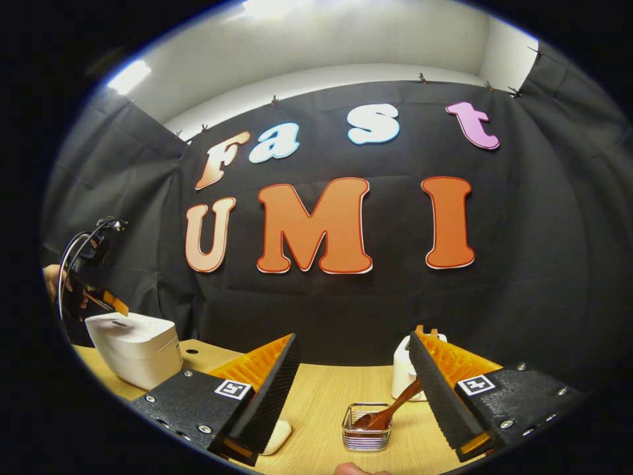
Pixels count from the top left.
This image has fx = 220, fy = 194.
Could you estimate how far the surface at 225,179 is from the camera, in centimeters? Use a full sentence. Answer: The range from the camera to the surface at 225,179 is 73.4 centimeters.
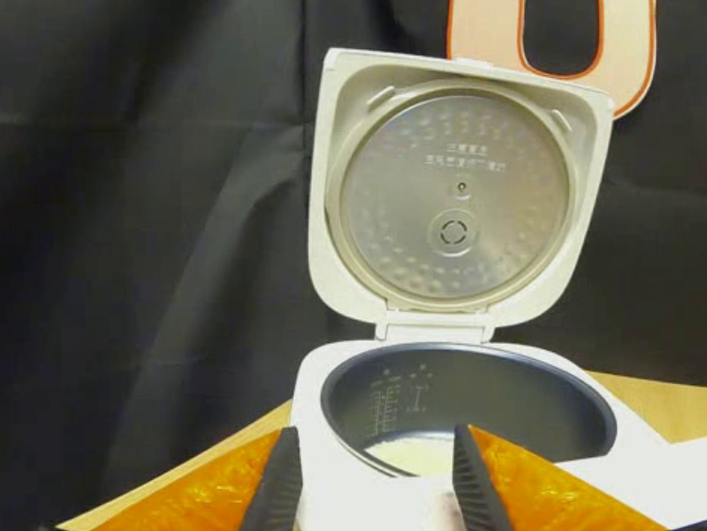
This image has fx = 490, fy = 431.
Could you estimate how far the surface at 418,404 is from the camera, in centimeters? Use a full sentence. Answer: The range from the camera to the surface at 418,404 is 40.7 centimeters.
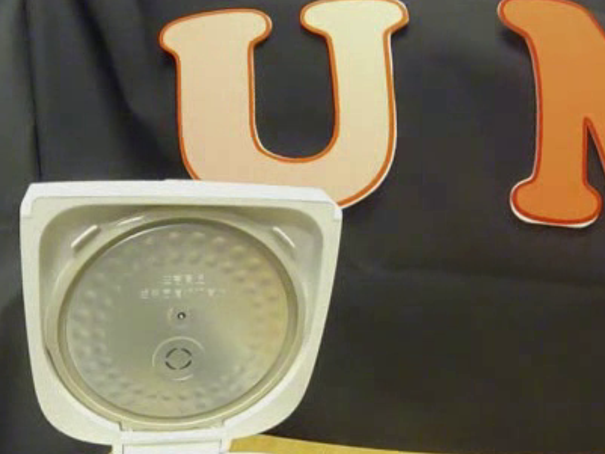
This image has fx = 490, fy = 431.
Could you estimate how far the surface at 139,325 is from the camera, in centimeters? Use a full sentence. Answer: The range from the camera to the surface at 139,325 is 33.7 centimeters.
